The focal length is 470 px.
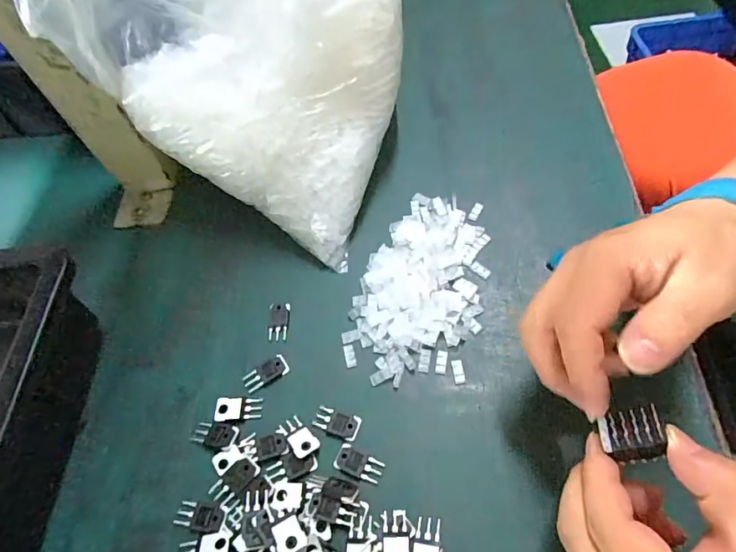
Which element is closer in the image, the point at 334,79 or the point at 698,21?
the point at 334,79

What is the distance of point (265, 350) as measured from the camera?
348 mm

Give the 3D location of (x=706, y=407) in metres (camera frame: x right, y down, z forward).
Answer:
(0.214, 0.083, 0.285)

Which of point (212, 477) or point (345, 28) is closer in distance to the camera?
point (212, 477)

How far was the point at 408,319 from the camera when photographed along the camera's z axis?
33.3cm

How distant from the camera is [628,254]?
0.729 feet

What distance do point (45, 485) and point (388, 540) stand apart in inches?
9.01

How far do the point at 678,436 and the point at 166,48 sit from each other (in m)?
0.391

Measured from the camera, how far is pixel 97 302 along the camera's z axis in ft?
1.286

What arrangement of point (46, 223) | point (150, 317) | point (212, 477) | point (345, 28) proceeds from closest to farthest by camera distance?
point (212, 477) < point (345, 28) < point (150, 317) < point (46, 223)

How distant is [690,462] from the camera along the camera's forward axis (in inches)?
7.98

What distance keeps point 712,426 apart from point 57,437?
0.429 meters

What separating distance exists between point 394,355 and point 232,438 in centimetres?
12.0

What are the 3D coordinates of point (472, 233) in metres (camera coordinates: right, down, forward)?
(0.085, -0.034, 0.376)

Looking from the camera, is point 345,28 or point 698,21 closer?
point 345,28

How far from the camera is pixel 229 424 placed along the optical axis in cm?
31.9

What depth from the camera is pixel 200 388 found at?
34.0 centimetres

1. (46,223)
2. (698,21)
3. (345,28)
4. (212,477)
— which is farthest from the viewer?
(698,21)

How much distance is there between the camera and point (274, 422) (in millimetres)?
316

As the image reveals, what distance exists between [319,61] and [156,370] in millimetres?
254

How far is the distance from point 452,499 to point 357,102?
28.8cm

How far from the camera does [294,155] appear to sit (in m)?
0.357

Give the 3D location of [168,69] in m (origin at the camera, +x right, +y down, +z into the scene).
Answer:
(-0.143, -0.149, 0.348)
